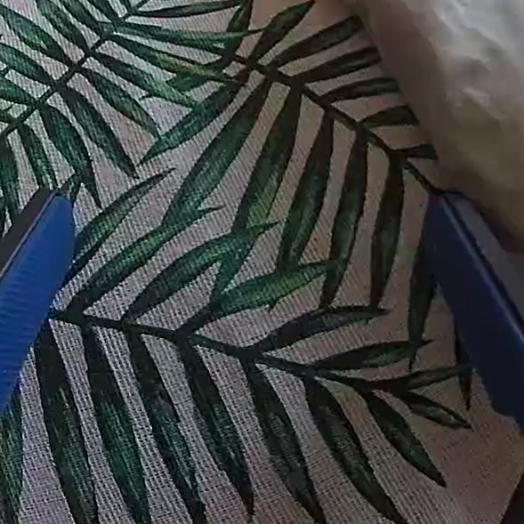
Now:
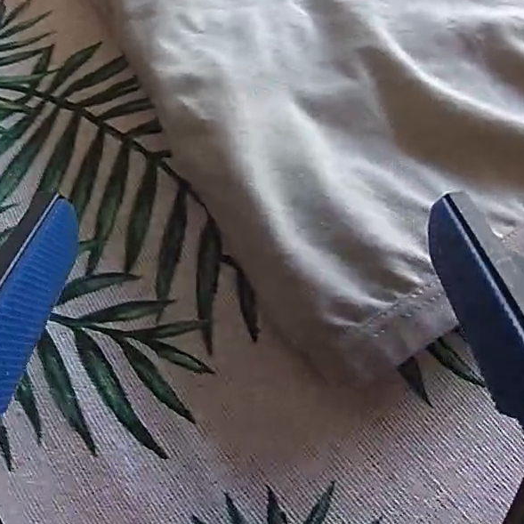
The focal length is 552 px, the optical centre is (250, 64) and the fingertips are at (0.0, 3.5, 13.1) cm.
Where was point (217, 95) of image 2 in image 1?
[507, 89]
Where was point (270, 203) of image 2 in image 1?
out of view
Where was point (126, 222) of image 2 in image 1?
[370, 241]
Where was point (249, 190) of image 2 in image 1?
out of view
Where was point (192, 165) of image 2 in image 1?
[474, 173]
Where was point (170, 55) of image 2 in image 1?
[447, 30]
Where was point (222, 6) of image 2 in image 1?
out of view
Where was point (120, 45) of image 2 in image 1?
[357, 8]
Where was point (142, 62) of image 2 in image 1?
[411, 35]
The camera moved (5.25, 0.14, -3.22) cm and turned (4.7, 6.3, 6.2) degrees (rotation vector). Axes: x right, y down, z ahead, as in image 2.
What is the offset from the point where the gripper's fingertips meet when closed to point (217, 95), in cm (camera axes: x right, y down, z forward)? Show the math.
In image 1: (507, 89)
Lens distortion: large, but it mostly cancels out here
Without the rotation = (507, 89) rotated by (-4.7, -6.3, -6.2) degrees = (441, 109)
Shift in x = 441 - 217 = 224 px
Pixels from centre = 441 - 250 = 191 px
Depth = (focal length * move right - pixels from centre * move ahead) / shift = (552 * 5.25 - 191 * (-3.22)) / 224 = (2898 - (-615.02)) / 224 = 3513.02 / 224 = 15.7 cm
Right of the camera = (x - centre x) * depth / focal length = (217 - 250) * 15.7 / 552 = -0.9 cm
Down from the camera = (y - centre y) * depth / focal length = (95 - 64) * 15.7 / 552 = 0.9 cm
From the fingertips = (right, down, depth) - fingertips = (-0.9, 0.9, 15.7) - (0.0, 3.5, 13.1) = (-0.9, -2.6, 2.6) cm
Would the fingertips close on that exact spot? no
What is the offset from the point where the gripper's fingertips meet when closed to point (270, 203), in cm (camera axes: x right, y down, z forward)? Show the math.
In image 1: out of view, so can't triangulate
Depth: about 13.6 cm
Right of the camera = (x - centre x) * depth / focal length = (270 - 250) * 13.6 / 552 = 0.5 cm
Down from the camera = (y - centre y) * depth / focal length = (203 - 64) * 13.6 / 552 = 3.4 cm
From the fingertips = (right, down, depth) - fingertips = (0.5, 3.4, 13.6) - (0.0, 3.5, 13.1) = (0.5, -0.1, 0.5) cm
Would the fingertips close on that exact spot? maybe
